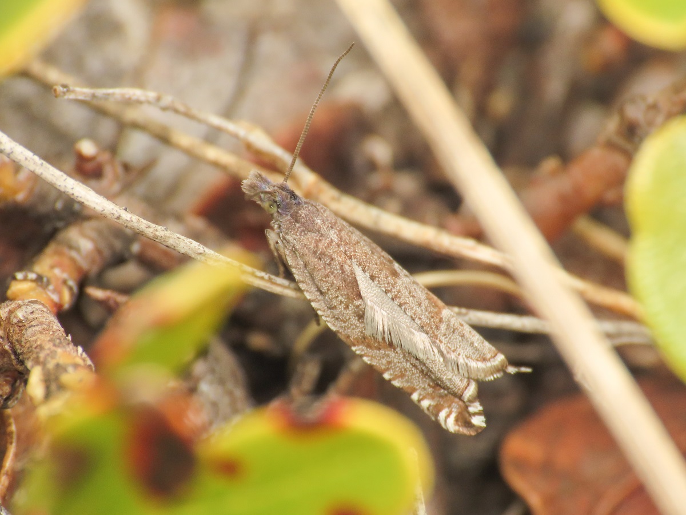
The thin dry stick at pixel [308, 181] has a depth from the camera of 0.021 metres.
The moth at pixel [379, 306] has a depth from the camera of 0.018 metres.
